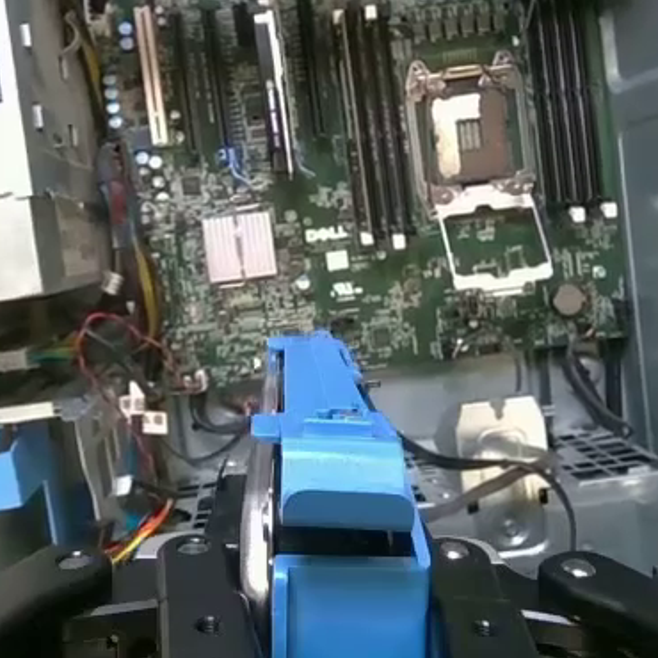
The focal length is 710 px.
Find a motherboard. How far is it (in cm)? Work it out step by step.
Pixel: (354, 104)
Edge pixels: (133, 169), (602, 97)
Span in pixels = √((602 - 133)² + (169 - 97)²) = 474 px
Physical span ≈ 30.9 cm
Depth = focal length × physical span / span in pixels = 710 × 30.9 / 474 = 46.3 cm
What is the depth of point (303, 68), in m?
0.455
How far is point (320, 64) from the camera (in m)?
0.454
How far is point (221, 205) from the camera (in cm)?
46.1
